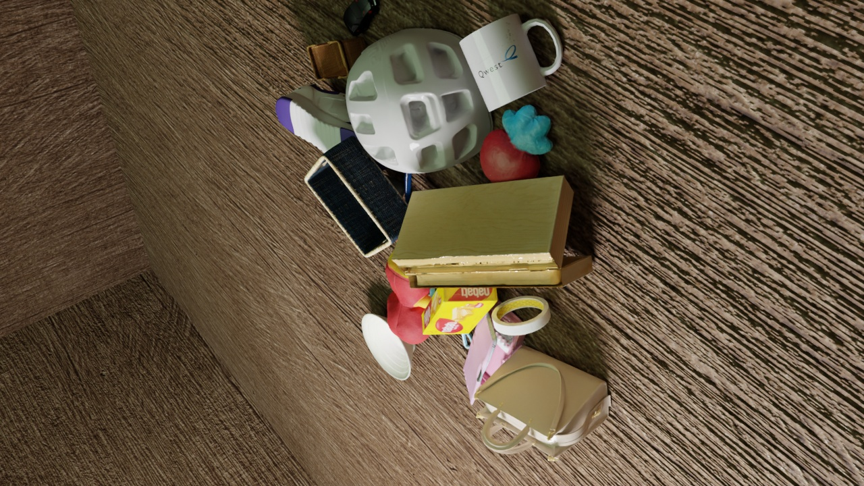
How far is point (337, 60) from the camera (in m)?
1.072
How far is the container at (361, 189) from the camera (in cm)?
108.7
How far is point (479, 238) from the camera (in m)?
0.828
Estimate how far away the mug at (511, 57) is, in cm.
79.9
